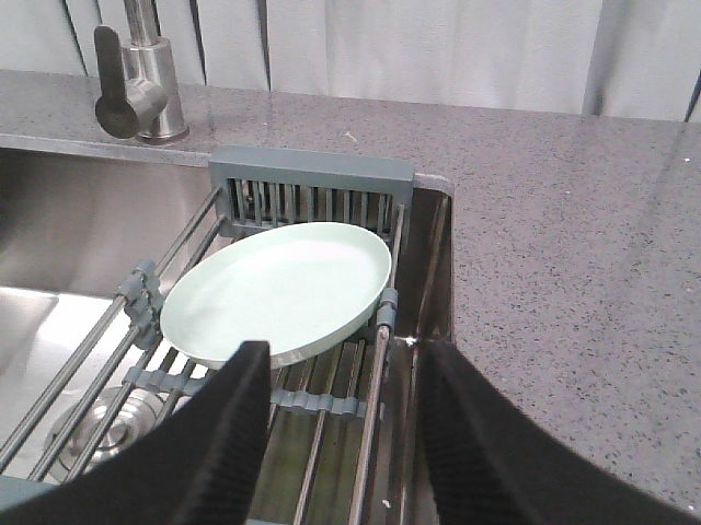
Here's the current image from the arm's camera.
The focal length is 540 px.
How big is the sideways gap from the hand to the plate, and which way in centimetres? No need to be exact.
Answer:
4 cm to the left.
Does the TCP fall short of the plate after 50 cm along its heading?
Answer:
No.
